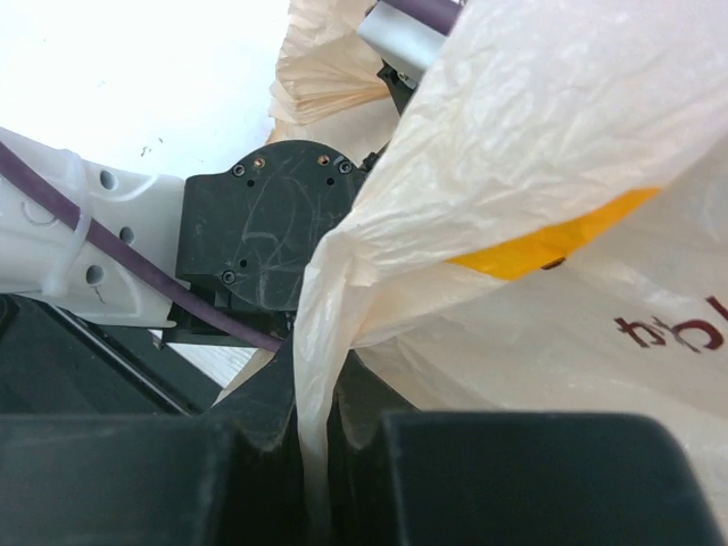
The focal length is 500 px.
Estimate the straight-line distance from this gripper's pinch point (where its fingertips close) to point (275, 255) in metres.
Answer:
0.029

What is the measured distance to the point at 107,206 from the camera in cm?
16.9

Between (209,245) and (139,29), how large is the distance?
0.328m

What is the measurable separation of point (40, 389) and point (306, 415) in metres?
0.358

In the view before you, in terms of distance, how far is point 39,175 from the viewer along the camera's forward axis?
14.7 cm

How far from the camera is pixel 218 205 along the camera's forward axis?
0.168 meters

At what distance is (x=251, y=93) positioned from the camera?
1.172ft

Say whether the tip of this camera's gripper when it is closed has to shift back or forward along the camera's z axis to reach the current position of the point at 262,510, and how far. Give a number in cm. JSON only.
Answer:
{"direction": "back", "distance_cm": 9.9}

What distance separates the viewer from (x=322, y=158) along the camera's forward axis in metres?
0.159

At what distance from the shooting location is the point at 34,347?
1.175 ft

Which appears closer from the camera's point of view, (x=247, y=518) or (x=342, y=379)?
(x=247, y=518)

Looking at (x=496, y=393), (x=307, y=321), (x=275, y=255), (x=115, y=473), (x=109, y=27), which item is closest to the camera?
(x=115, y=473)

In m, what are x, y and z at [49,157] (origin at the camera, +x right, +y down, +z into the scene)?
(-0.103, -0.038, 0.153)

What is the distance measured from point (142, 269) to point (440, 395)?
0.555 feet

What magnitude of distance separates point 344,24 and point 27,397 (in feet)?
1.134

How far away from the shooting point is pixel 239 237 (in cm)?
16.2

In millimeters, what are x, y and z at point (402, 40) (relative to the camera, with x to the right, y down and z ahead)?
(13, -80, 170)

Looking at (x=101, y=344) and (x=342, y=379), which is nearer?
(x=342, y=379)

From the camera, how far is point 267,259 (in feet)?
0.516

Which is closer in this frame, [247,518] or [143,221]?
[247,518]

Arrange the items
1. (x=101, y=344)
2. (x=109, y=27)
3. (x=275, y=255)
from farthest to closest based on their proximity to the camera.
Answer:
1. (x=109, y=27)
2. (x=101, y=344)
3. (x=275, y=255)

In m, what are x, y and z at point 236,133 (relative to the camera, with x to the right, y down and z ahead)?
(-0.094, -0.102, 0.354)

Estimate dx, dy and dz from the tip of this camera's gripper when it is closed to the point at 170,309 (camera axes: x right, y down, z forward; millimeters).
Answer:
(-66, -3, 51)

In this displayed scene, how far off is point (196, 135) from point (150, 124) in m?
0.044

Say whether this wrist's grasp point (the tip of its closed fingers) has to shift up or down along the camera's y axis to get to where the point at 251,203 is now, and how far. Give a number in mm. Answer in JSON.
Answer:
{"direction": "up", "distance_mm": 41}

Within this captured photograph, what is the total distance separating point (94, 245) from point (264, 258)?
6.2 centimetres

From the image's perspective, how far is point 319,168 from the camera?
0.158 meters
